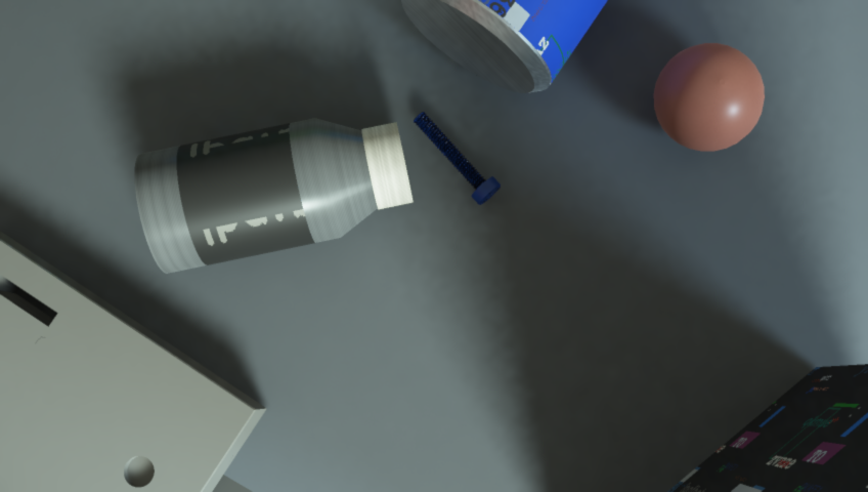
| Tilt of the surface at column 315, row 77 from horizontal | 0 degrees |
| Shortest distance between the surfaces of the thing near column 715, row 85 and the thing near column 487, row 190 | 63 mm |
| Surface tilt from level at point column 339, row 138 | 41 degrees |
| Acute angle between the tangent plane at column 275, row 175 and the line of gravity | 89 degrees |
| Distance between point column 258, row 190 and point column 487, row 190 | 87 mm |
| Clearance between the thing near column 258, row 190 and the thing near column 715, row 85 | 96 mm |
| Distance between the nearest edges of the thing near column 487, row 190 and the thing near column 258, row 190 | 11 mm |
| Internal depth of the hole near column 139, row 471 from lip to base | 4 mm |
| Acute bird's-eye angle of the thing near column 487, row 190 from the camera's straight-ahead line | 37 degrees |
